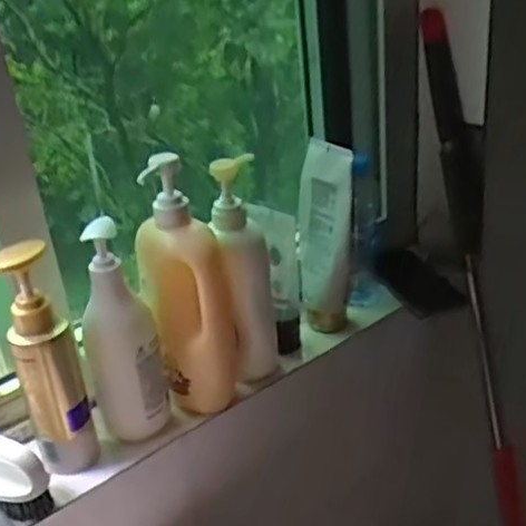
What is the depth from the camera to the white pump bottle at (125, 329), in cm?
65.6
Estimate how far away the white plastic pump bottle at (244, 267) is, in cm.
72.2
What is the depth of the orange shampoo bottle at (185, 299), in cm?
67.8
